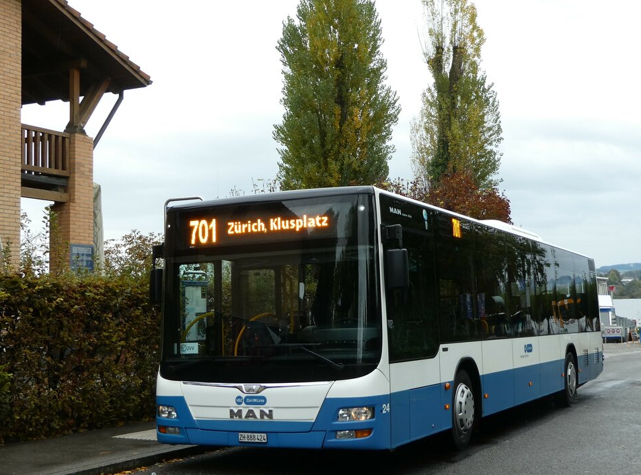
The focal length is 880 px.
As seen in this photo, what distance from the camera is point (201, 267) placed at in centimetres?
878

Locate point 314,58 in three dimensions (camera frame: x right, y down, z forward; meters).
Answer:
(-0.21, -6.31, 30.93)

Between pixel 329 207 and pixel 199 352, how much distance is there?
1.91 meters

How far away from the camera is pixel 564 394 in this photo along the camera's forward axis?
1507 cm

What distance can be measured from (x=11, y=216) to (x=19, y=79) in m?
2.90

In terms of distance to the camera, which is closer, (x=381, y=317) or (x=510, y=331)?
(x=381, y=317)

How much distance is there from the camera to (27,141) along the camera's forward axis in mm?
18993

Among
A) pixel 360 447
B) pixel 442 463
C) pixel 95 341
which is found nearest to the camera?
pixel 360 447

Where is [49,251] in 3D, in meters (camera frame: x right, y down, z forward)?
(-4.13, 0.22, 13.35)

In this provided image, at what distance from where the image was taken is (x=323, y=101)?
3036 cm

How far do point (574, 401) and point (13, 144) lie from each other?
474 inches

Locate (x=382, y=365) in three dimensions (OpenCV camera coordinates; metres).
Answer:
(0.56, 1.16, 8.01)

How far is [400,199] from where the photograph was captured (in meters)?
8.96

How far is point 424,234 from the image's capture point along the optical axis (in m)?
9.49

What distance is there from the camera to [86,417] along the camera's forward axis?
36.2ft

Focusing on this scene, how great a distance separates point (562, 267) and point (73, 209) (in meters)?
10.7

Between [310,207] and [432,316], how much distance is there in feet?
6.35

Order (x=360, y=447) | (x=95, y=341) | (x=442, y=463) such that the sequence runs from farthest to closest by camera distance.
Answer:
(x=95, y=341) → (x=442, y=463) → (x=360, y=447)

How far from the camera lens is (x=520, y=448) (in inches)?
406

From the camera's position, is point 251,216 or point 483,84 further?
point 483,84

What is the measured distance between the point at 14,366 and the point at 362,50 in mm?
22978

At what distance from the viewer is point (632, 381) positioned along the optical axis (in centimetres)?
1984
